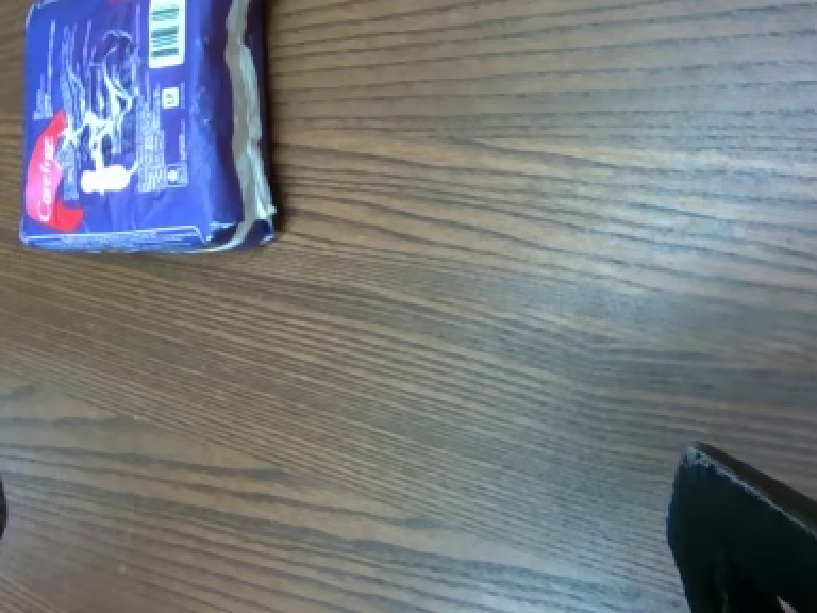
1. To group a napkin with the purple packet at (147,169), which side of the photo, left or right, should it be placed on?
Left.
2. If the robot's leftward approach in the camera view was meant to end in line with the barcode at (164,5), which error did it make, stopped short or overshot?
Stopped short.
